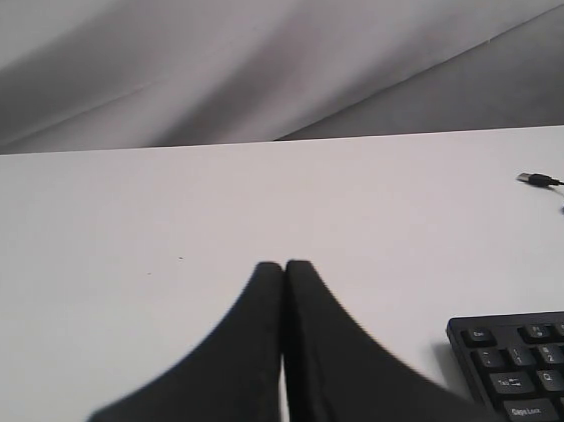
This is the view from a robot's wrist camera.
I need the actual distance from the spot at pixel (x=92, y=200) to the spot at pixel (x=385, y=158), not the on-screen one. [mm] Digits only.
334
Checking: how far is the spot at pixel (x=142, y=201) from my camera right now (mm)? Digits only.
532
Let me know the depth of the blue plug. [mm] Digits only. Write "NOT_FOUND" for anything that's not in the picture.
NOT_FOUND
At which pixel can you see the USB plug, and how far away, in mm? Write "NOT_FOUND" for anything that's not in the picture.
(x=534, y=179), 523mm
